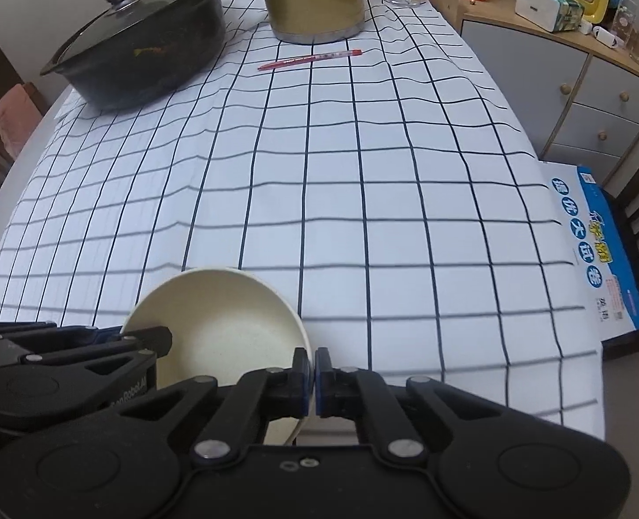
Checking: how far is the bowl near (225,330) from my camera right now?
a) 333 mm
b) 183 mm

b

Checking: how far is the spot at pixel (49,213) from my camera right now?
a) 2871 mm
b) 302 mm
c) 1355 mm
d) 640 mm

b

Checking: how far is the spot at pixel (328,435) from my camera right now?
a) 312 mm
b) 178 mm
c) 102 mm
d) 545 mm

b

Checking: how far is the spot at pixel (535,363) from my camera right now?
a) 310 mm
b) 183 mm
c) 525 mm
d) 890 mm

b

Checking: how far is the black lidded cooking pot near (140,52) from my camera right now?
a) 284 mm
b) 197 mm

a

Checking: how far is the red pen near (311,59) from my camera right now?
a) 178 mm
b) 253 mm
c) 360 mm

c

